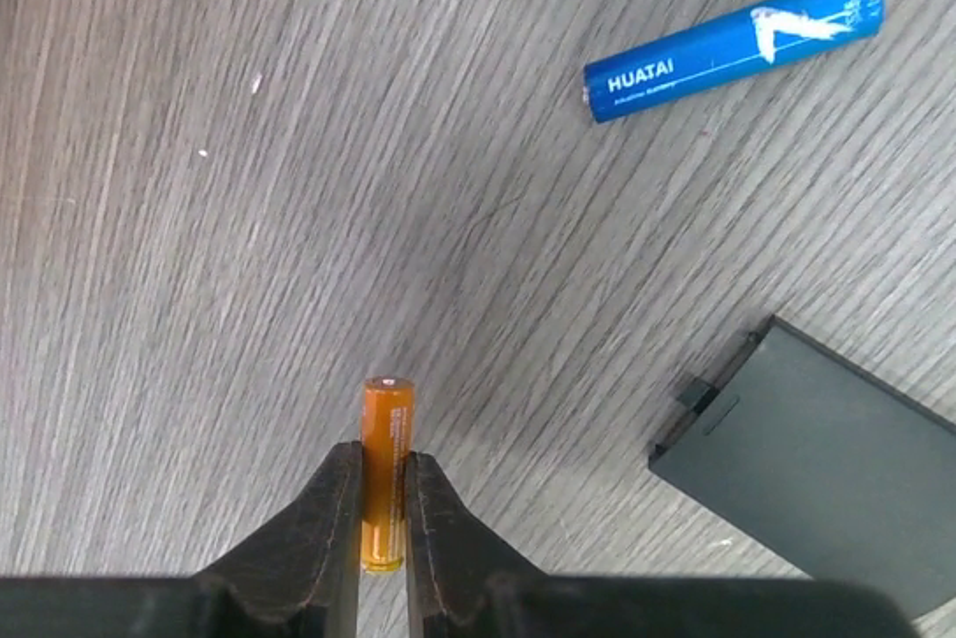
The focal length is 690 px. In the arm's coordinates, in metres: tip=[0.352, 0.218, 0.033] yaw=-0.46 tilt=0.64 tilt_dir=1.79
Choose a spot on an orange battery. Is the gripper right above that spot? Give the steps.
Orange battery: at (387, 396)
Going straight down, the gripper lands at: (383, 470)
Error right in the picture: about 0.002 m
Error up in the picture: about 0.019 m
Picture right, in the arm's axes = (cos(yaw), sin(yaw)) = (cos(-0.46), sin(-0.46)) = (0.896, -0.444)
Picture up, in the arm's axes = (-sin(yaw), cos(yaw)) = (0.444, 0.896)
Move = error right * picture right + error up * picture up = 0.002 * (0.896, -0.444) + 0.019 * (0.444, 0.896) = (0.010, 0.016) m
Goal = tip + move = (0.352, 0.218) + (0.010, 0.016) = (0.362, 0.234) m
Distance to move = sqrt(0.010^2 + 0.016^2) = 0.019 m
Lined up (within 0.02 m)? 0.019 < 0.02, so yes
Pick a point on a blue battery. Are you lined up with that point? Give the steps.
Blue battery: at (833, 11)
Going straight down, the gripper lands at: (383, 470)
Error right in the picture: about 0.067 m
Error up in the picture: about 0.088 m
Picture right, in the arm's axes = (cos(yaw), sin(yaw)) = (cos(-0.46), sin(-0.46)) = (0.896, -0.444)
Picture up, in the arm's axes = (-sin(yaw), cos(yaw)) = (0.444, 0.896)
Move = error right * picture right + error up * picture up = 0.067 * (0.896, -0.444) + 0.088 * (0.444, 0.896) = (0.099, 0.049) m
Goal = tip + move = (0.352, 0.218) + (0.099, 0.049) = (0.451, 0.267) m
Distance to move = sqrt(0.099^2 + 0.049^2) = 0.110 m
Lined up (within 0.02 m)? 0.110 >= 0.02, so no
